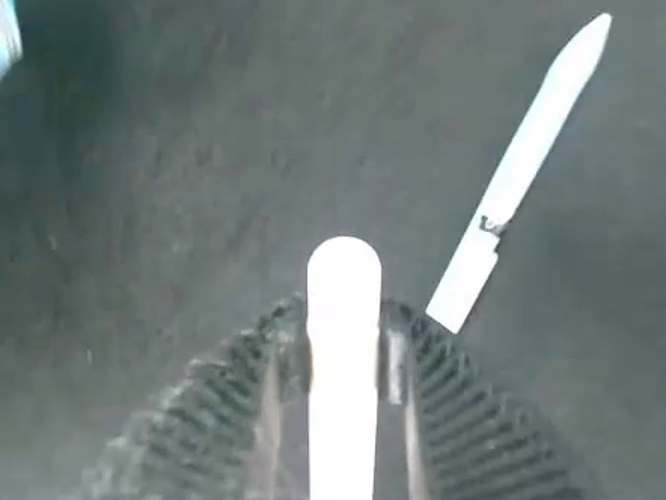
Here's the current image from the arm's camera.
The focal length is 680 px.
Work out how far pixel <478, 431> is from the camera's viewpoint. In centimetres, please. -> 9.5
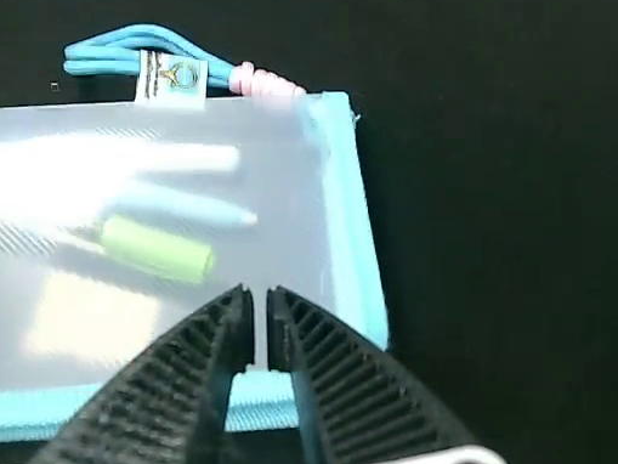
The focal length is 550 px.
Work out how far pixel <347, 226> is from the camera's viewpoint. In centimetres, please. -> 21.7
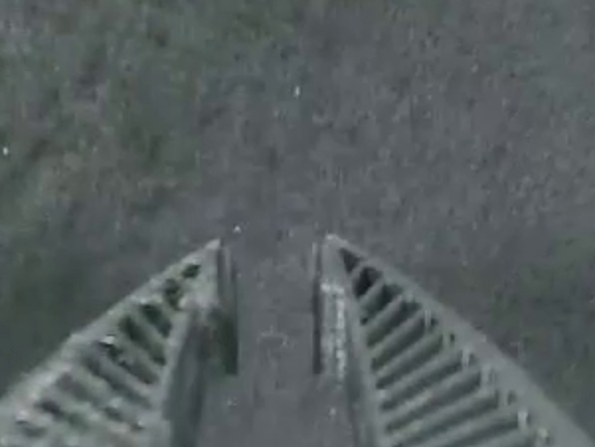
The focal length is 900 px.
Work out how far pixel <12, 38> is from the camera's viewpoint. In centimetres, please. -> 20.1
